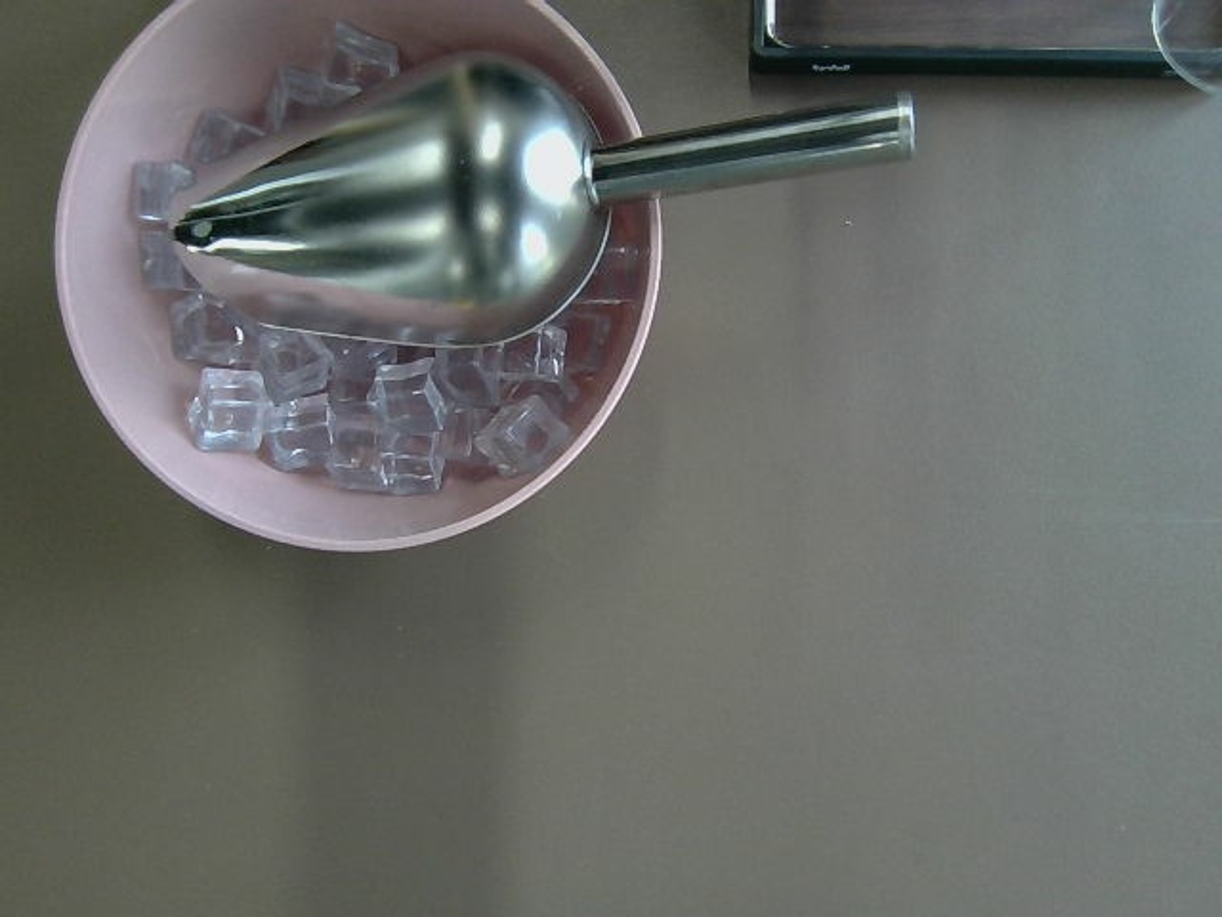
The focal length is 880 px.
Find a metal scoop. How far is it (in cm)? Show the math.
Position in the image: (434, 214)
Edge pixels: (493, 58), (589, 273)
Apparent span = sqrt((589 - 493)**2 + (273 - 58)**2) = 235 px
Real span ~ 7.2 cm
Depth = focal length * real span / apparent span = 880 * 7.2 / 235 = 27.0 cm
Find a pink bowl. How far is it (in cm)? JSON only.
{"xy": [210, 52], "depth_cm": 30.9}
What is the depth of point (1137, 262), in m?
0.38
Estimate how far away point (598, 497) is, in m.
0.38
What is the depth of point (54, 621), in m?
0.39
